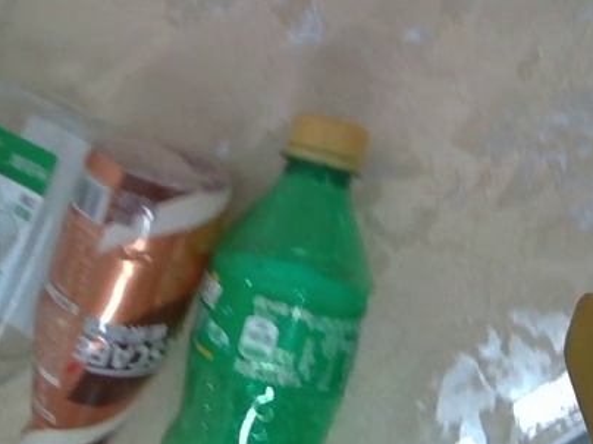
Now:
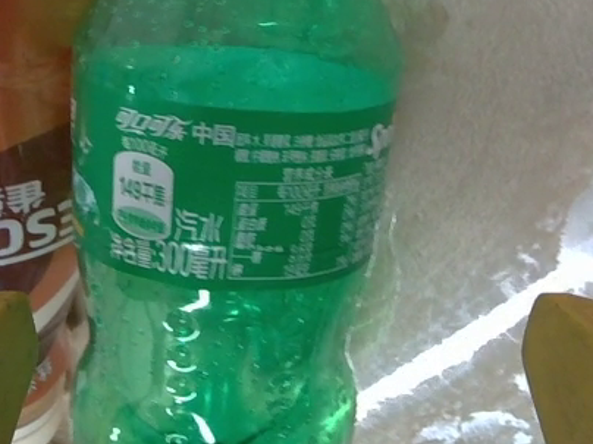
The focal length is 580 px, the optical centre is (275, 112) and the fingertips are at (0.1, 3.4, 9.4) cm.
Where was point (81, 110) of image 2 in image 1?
[226, 292]
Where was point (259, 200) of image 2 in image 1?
[313, 347]
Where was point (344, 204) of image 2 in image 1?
[346, 356]
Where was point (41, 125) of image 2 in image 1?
[176, 294]
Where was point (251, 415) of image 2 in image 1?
out of view
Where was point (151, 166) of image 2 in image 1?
[267, 325]
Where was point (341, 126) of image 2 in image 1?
[350, 316]
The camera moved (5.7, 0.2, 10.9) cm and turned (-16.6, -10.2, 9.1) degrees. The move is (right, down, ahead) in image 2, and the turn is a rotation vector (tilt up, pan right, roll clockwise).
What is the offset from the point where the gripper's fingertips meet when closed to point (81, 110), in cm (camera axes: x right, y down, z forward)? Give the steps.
In image 1: (226, 292)
Lens distortion: small
With the camera's turn undone = (226, 292) rotated by (16.6, 10.2, -9.1) degrees = (345, 116)
Shift in x = 345 - 81 = 264 px
Pixels from centre = 345 - 275 = 70 px
Depth = (focal length * move right - pixels from centre * move ahead) / shift = (580 * 5.7 - 70 * 10.9) / 264 = (3306 - 763) / 264 = 2543 / 264 = 9.6 cm
Right of the camera = (x - centre x) * depth / focal length = (81 - 275) * 9.6 / 580 = -3.2 cm
Down from the camera = (y - centre y) * depth / focal length = (110 - 112) * 9.6 / 580 = 0.0 cm
Offset = (right, down, depth) - fingertips = (-3.2, 0.0, 9.6) - (0.1, 3.4, 9.4) = (-3.3, -3.4, 0.2) cm
Is that point where the fingertips would close? no
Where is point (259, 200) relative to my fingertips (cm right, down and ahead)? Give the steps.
In image 1: (313, 347)
Lens distortion: small
With the camera's turn undone = (313, 347) rotated by (16.6, 10.2, -9.1) degrees = (436, 155)
Shift in x = 436 - 259 = 177 px
Pixels from centre = 436 - 275 = 161 px
Depth = (focal length * move right - pixels from centre * move ahead) / shift = (580 * 5.7 - 161 * 10.9) / 177 = (3306 - 1754.9) / 177 = 1551.1 / 177 = 8.8 cm
Right of the camera = (x - centre x) * depth / focal length = (259 - 275) * 8.8 / 580 = -0.2 cm
Down from the camera = (y - centre y) * depth / focal length = (200 - 112) * 8.8 / 580 = 1.3 cm
Offset = (right, down, depth) - fingertips = (-0.2, 1.3, 8.8) - (0.1, 3.4, 9.4) = (-0.3, -2.1, -0.6) cm
Is that point where the fingertips would close? no
